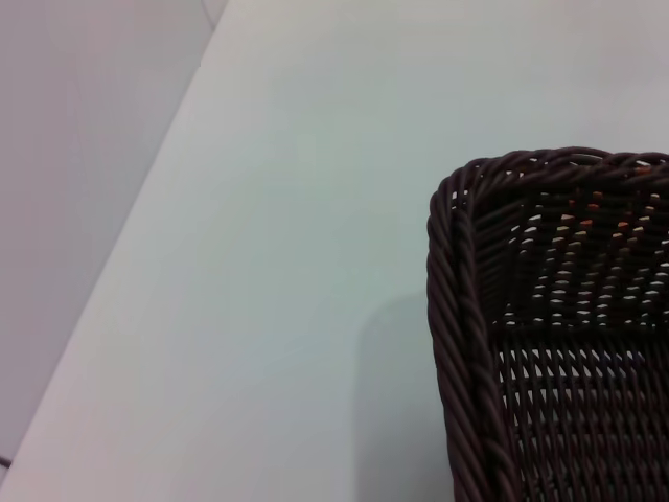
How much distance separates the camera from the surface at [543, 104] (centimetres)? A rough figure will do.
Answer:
The surface at [543, 104] sits 52 cm from the camera.
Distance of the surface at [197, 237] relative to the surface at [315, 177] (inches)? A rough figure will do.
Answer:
A straight line from the surface at [315, 177] to the surface at [197, 237] would be 4 in long.
